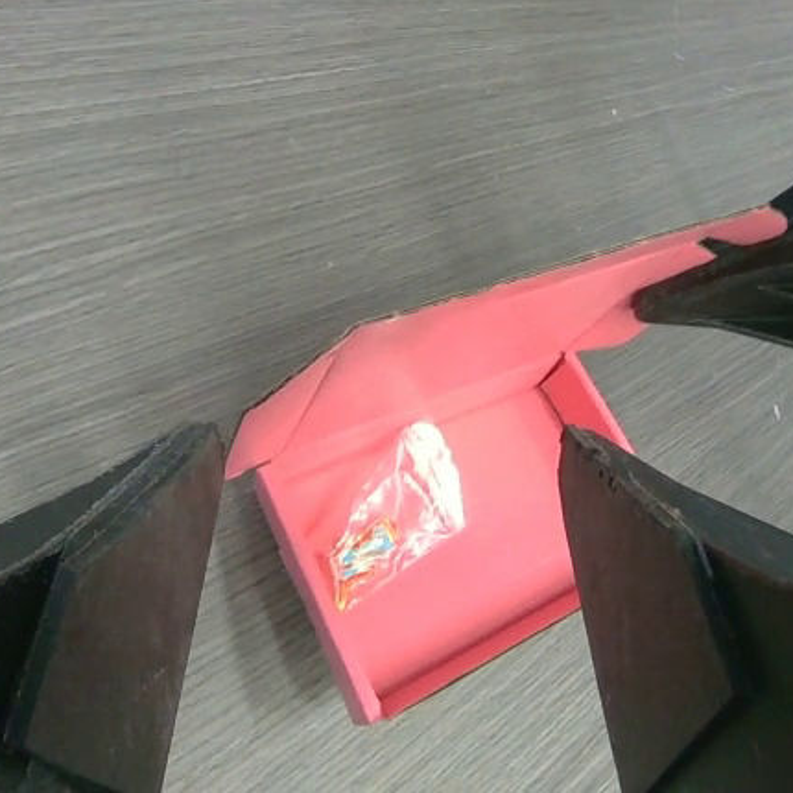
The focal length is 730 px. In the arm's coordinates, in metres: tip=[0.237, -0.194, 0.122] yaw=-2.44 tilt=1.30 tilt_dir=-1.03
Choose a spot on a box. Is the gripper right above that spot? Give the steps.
Box: pixel (484, 364)
Where the gripper would land: (229, 515)
Error right in the image ≈ 0.064 m
Error up in the image ≈ 0.046 m
Image right, in the arm's axes = (cos(yaw), sin(yaw)) = (cos(-2.44), sin(-2.44)) = (-0.764, -0.645)
Image up, in the arm's axes = (-sin(yaw), cos(yaw)) = (0.645, -0.764)
Move = error right * image right + error up * image up = 0.064 * (-0.764, -0.645) + 0.046 * (0.645, -0.764) = (-0.019, -0.076) m
New position = tip + move = (0.237, -0.194) + (-0.019, -0.076) = (0.218, -0.270) m
Distance to move = sqrt((-0.019)^2 + (-0.076)^2) = 0.078 m
Lined up (within 0.02 m)? 0.078 >= 0.02, so no
